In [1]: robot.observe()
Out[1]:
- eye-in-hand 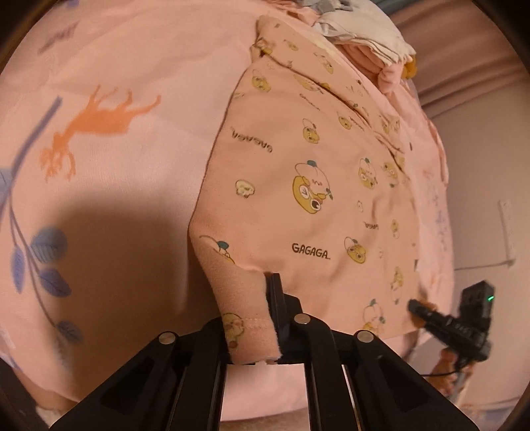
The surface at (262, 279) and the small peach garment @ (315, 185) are 90mm apart.
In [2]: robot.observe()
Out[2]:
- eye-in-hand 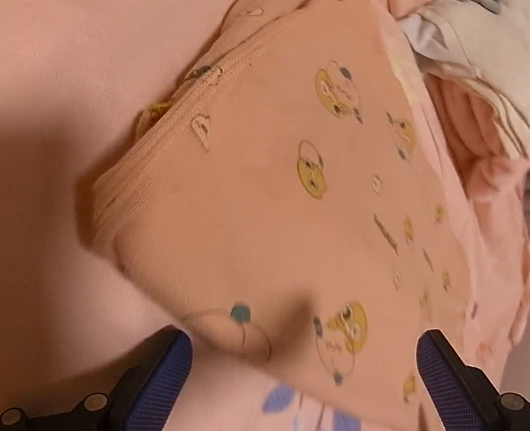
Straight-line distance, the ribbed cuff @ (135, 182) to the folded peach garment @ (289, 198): 70mm.
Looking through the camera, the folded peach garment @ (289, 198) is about 145mm away.
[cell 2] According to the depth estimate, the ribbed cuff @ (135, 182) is 96mm from the camera.
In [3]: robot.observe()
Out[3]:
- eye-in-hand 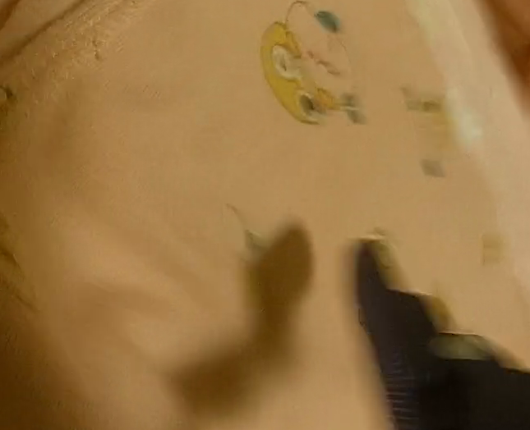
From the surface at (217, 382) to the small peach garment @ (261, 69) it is 85mm.
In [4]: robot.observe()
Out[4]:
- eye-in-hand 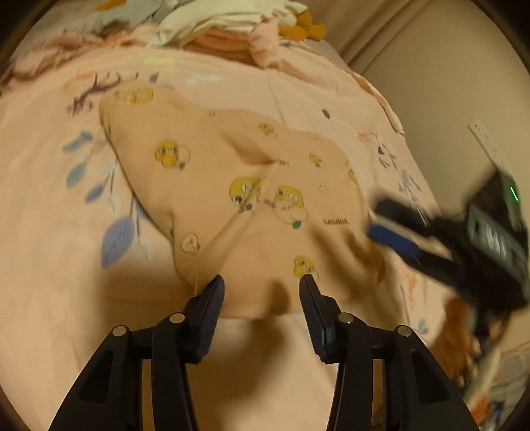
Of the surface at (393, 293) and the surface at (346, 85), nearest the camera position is the surface at (393, 293).
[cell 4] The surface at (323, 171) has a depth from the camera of 235mm.
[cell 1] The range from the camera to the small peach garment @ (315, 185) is 154mm.
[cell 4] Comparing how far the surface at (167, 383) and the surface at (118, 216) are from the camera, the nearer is the surface at (167, 383).
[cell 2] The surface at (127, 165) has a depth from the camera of 95mm.
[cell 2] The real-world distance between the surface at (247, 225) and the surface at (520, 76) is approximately 416mm.
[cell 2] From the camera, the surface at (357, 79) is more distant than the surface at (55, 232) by 127mm.
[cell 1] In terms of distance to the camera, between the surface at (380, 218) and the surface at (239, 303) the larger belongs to the surface at (380, 218).
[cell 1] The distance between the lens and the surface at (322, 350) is 61mm.
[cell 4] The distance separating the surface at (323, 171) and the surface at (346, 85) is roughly 480mm.
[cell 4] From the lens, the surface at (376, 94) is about 559mm away.
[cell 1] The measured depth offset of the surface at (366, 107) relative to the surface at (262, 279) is 190mm.
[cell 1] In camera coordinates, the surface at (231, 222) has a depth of 108mm.
